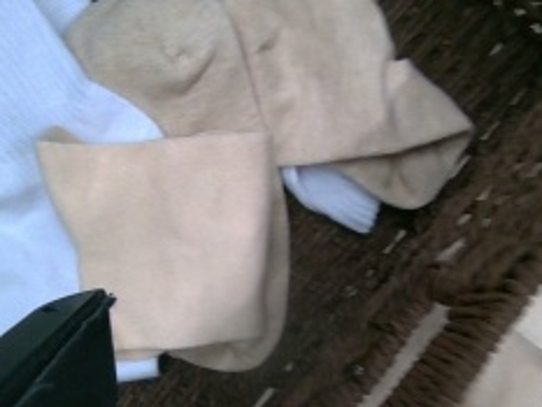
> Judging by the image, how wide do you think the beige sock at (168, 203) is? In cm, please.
8.7 cm
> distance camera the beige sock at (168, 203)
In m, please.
0.189 m
